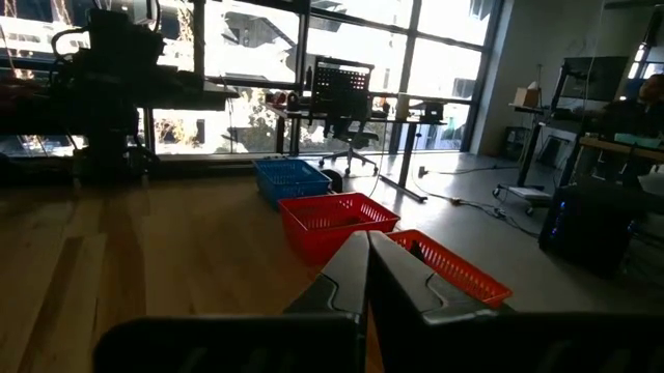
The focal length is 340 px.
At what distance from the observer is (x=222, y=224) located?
1.703 ft

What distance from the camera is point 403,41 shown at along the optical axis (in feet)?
13.036

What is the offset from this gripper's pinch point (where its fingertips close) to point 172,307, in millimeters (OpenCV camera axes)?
(-178, 104, 229)

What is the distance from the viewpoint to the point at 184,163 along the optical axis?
0.726m

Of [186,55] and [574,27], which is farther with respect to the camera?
[574,27]

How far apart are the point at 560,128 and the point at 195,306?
10.916 ft

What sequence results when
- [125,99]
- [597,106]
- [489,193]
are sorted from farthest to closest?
[489,193] > [597,106] > [125,99]

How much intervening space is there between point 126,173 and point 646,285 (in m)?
2.866

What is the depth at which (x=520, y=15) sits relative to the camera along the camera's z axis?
14.510 ft

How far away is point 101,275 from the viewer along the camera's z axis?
0.369 meters

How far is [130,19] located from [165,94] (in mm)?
136

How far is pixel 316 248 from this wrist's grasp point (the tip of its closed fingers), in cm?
32.6

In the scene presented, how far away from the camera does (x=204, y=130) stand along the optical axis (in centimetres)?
339.6

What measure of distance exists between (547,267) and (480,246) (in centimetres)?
42.2

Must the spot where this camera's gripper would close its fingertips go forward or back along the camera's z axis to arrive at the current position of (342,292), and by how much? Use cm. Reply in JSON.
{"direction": "back", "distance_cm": 4.4}

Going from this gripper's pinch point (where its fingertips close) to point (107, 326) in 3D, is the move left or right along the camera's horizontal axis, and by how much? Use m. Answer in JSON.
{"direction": "left", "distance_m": 0.222}

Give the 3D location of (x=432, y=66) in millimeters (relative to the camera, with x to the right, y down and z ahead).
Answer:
(1189, -1521, 4267)

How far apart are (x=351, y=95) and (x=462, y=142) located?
3.006 metres

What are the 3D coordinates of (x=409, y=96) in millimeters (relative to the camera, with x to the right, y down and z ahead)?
(602, -762, 2864)

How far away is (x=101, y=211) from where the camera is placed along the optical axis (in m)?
0.507

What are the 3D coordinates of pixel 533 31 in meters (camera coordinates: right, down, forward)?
(2.663, -2.113, 4.547)

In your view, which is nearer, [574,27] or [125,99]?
[125,99]

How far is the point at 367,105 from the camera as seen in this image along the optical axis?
8.430ft

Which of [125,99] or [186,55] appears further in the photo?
[186,55]

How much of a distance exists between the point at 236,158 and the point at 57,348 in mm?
575

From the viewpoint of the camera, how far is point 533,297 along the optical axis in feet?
6.070

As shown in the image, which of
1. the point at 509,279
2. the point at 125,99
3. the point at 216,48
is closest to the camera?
the point at 125,99
